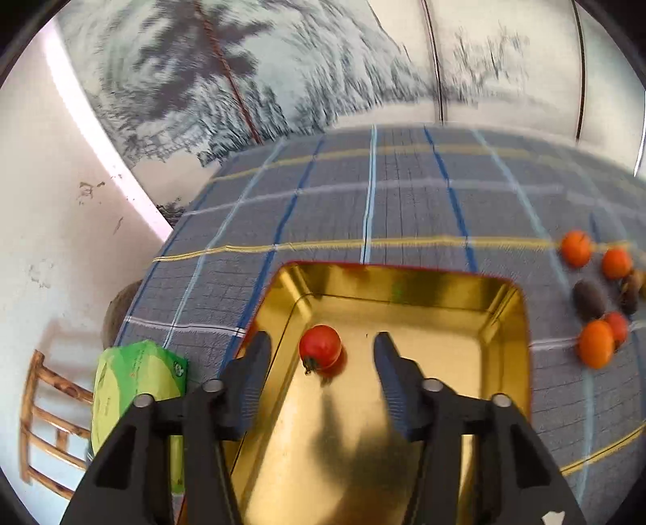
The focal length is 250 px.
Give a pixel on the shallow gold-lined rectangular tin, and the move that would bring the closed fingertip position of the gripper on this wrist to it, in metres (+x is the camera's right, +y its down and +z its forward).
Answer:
[408, 283], offset (0.061, -0.029, 0.037)

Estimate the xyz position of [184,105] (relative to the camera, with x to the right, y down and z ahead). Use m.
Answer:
(-0.370, -0.457, 0.483)

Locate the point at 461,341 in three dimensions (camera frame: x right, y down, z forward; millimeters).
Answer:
(105, 50, 162)

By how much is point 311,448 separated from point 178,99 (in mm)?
774

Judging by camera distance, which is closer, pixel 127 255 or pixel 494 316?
pixel 494 316

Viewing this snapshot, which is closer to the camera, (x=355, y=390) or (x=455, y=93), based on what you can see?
(x=355, y=390)

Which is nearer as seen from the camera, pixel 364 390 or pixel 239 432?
pixel 239 432

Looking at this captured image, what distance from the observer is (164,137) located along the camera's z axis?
0.552 m

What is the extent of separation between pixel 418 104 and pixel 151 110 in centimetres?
73.3

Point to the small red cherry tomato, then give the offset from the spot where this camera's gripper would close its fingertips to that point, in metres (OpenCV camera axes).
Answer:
[320, 347], offset (-0.001, 0.014, 0.032)

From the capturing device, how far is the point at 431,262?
213 millimetres

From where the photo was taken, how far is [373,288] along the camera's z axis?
18.6cm

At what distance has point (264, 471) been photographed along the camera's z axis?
0.446ft

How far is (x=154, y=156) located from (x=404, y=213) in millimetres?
777

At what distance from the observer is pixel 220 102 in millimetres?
494

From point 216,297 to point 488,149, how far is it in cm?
46.8

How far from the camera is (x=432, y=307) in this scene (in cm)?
18.4

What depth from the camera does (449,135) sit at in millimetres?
366

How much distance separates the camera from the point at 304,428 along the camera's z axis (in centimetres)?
15.4
